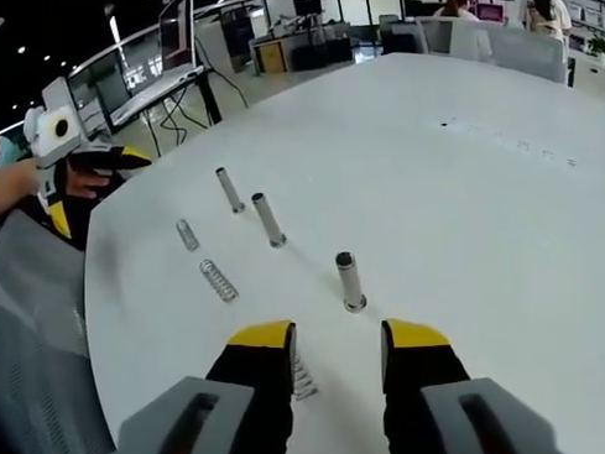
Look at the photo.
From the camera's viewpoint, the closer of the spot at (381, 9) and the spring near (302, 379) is the spring near (302, 379).
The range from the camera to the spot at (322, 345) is 173 millimetres.
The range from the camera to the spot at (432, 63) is 659 millimetres.
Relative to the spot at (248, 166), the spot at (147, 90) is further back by 211 millimetres.
